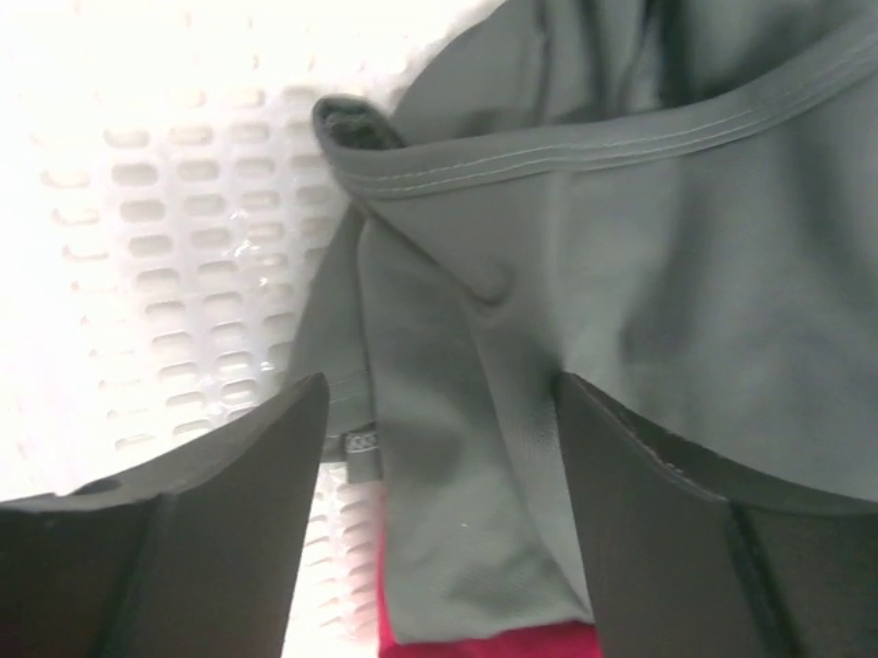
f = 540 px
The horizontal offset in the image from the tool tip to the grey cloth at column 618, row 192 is 0.048 m to the right.
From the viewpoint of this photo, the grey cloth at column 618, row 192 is 0.142 m away.
